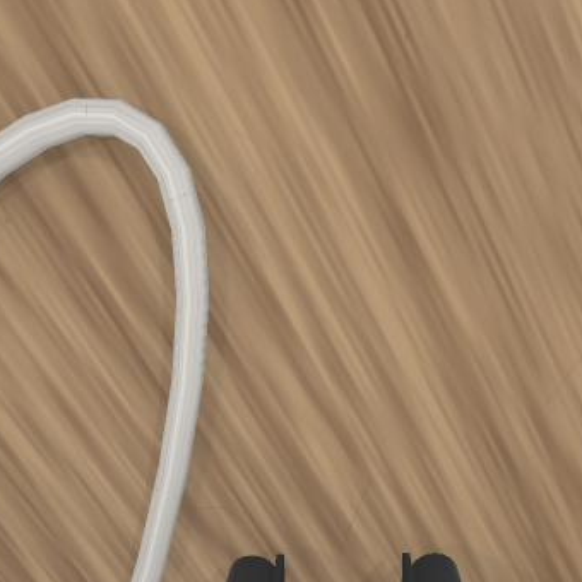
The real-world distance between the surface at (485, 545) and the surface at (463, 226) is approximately 7.7 centimetres.
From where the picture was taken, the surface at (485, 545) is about 13.9 centimetres away.
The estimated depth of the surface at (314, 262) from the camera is 13.0 centimetres.
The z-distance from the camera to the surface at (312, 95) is 12.4 centimetres.
